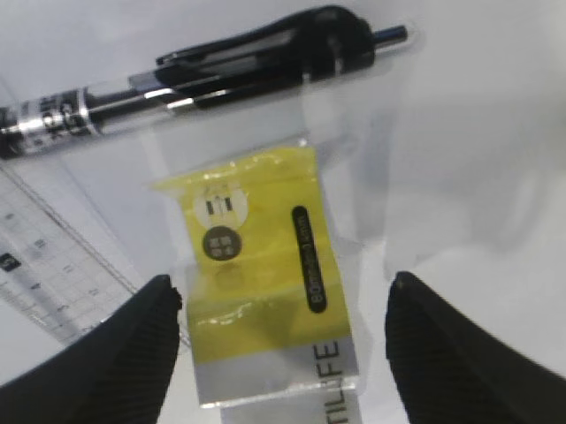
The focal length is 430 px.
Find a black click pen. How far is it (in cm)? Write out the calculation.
Pixel: (315, 44)
Opposite edges: (191, 48), (207, 107)
Size in pixels = √((207 - 191)² + (107 - 48)²) = 61 px
Actual size ≈ 1.3 cm
Distance = focal length × actual size / size in pixels = 430 × 1.3 / 61 = 9.2 cm
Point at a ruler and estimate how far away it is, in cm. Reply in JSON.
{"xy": [56, 278], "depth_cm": 11.9}
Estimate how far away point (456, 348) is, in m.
0.080
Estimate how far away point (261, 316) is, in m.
0.107
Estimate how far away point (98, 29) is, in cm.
9.8
